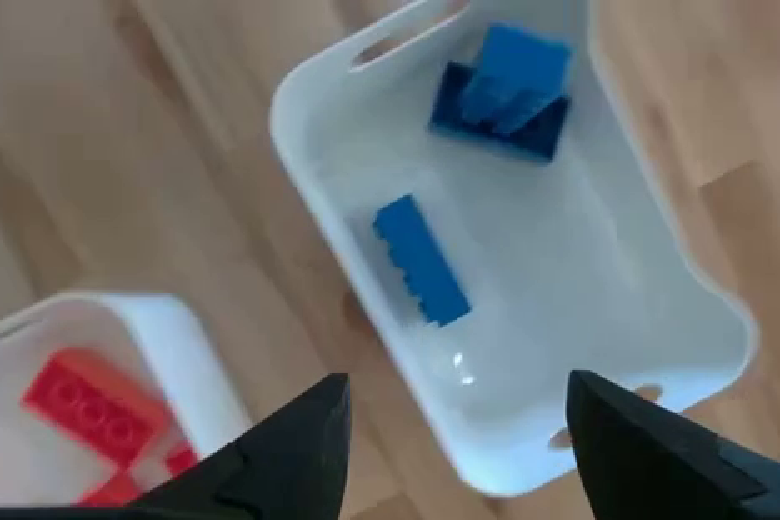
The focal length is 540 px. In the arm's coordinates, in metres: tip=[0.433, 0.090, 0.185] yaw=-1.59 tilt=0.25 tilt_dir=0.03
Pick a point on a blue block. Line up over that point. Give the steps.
Blue block: pixel (415, 255)
Spot straight below the gripper: (437, 306)
Offset right in the image ~ -0.010 m
Offset up in the image ~ 0.025 m
Image right, in the arm's axes = (cos(yaw), sin(yaw)) = (cos(-1.59), sin(-1.59)) = (-0.019, -1.000)
Image up, in the arm's axes = (-sin(yaw), cos(yaw)) = (1.000, -0.019)
Move = offset right * image right + offset up * image up = -0.010 * (-0.019, -1.000) + 0.025 * (1.000, -0.019) = (0.025, 0.010) m
New position = tip + move = (0.433, 0.090) + (0.025, 0.010) = (0.458, 0.100) m
Distance to move = sqrt(0.025**2 + 0.010**2) = 0.027 m
Lined up before moving (within 0.02 m)? 0.027 >= 0.02, so no
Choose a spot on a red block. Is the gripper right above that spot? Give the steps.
Red block: pixel (82, 392)
Spot straight below the gripper: (437, 306)
Offset right in the image ~ -0.178 m
Offset up in the image ~ -0.043 m
Image right, in the arm's axes = (cos(yaw), sin(yaw)) = (cos(-1.59), sin(-1.59)) = (-0.019, -1.000)
Image up, in the arm's axes = (-sin(yaw), cos(yaw)) = (1.000, -0.019)
Move = offset right * image right + offset up * image up = -0.178 * (-0.019, -1.000) + (-0.043) * (1.000, -0.019) = (-0.040, 0.179) m
New position = tip + move = (0.433, 0.090) + (-0.040, 0.179) = (0.393, 0.269) m
Distance to move = sqrt((-0.040)**2 + 0.179**2) = 0.183 m
Lined up (within 0.02 m)? 0.183 >= 0.02, so no
